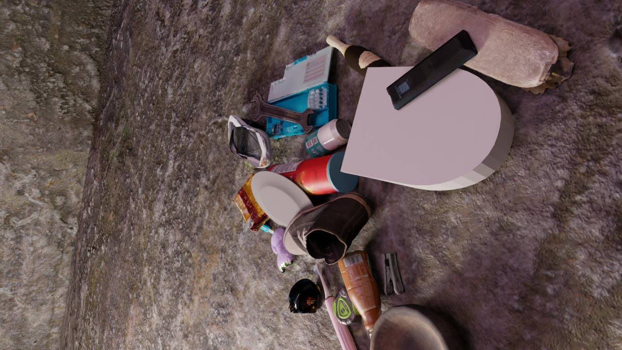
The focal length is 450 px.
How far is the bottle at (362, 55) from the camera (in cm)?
88.7
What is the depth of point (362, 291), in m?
0.786
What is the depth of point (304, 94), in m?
1.006
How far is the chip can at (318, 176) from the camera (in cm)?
94.4
